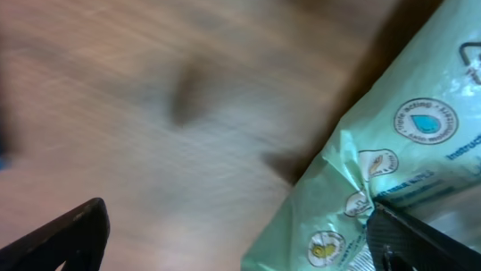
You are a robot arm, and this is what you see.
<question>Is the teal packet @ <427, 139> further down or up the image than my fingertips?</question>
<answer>up</answer>
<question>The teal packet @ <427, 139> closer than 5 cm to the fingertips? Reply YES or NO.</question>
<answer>NO</answer>
